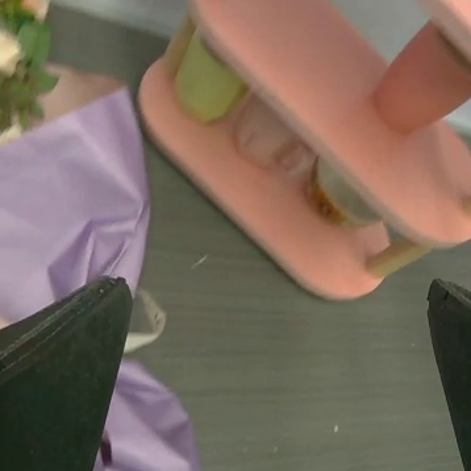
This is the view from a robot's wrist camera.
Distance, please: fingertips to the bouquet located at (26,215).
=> Roughly 34.3 cm.
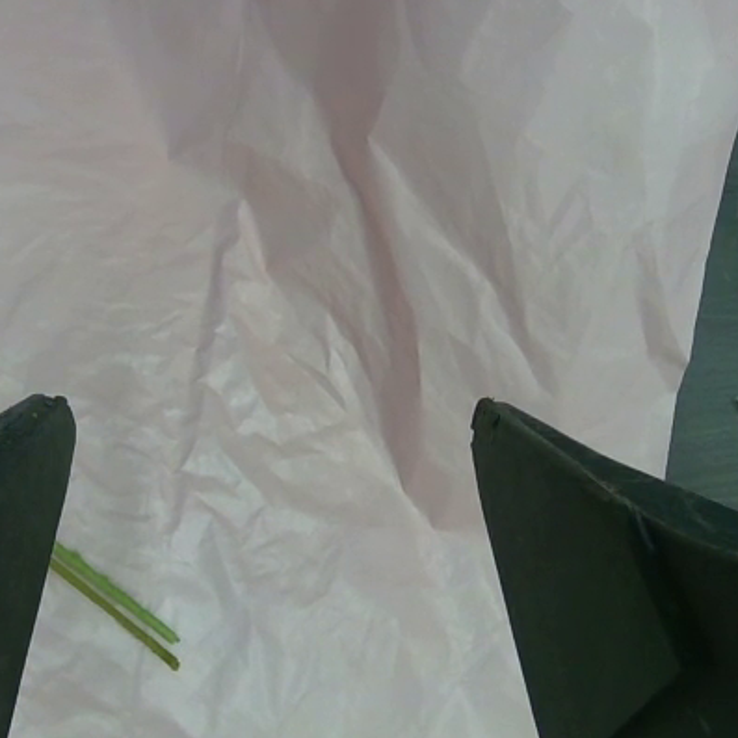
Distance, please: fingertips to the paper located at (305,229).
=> Roughly 26.8 cm.
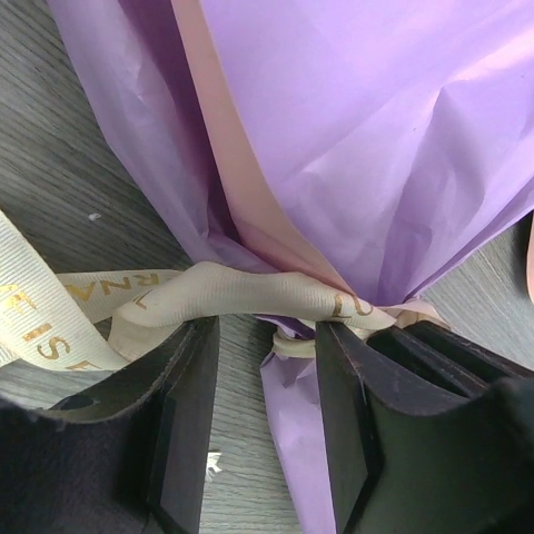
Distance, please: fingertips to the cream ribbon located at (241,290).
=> Roughly 3.4 cm.
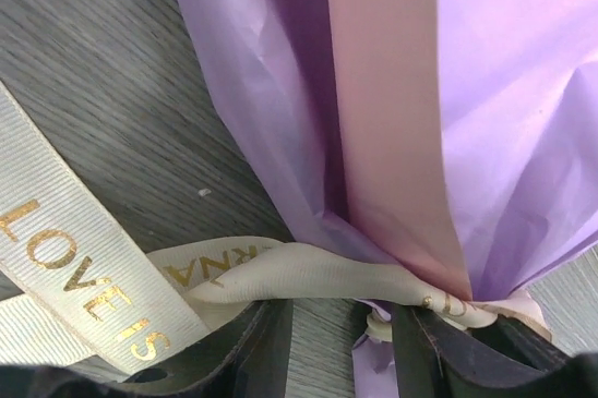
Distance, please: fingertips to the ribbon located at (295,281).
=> Roughly 2.7 cm.
